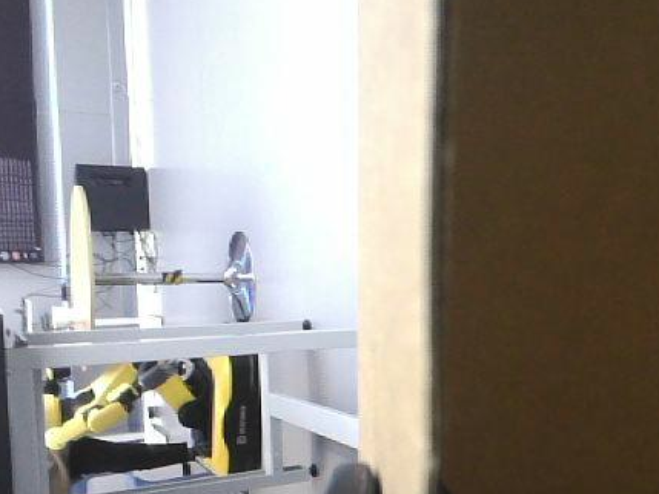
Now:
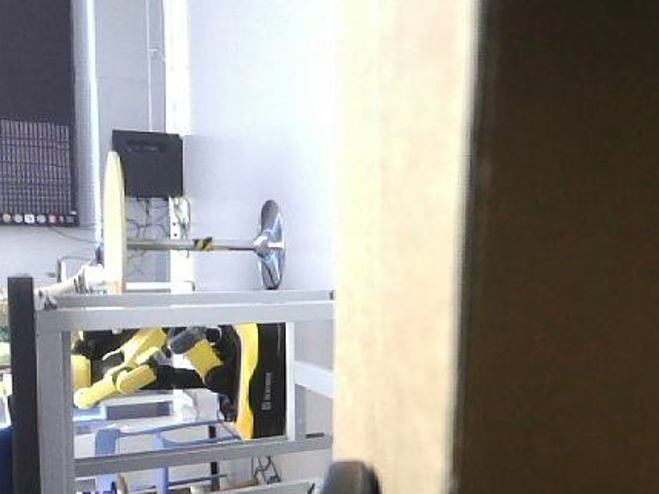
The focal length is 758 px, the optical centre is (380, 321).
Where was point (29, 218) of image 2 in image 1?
out of view
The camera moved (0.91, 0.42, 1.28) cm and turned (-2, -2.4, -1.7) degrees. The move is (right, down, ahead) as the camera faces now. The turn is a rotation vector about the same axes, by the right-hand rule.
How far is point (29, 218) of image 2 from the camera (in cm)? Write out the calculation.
In image 1: out of view, so can't triangulate
Depth by eye ≈ 441.1 cm
